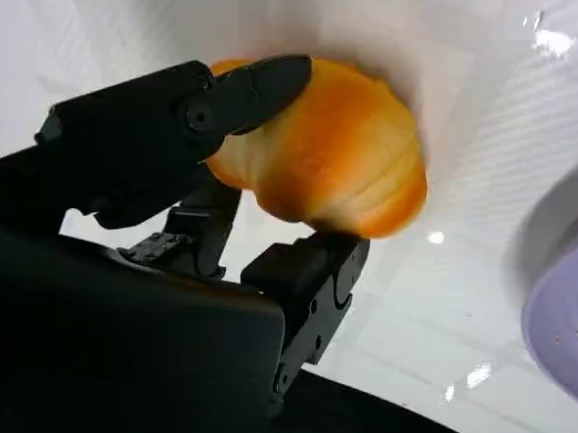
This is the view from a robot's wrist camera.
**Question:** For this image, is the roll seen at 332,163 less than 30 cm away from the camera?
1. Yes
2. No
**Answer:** 1. Yes

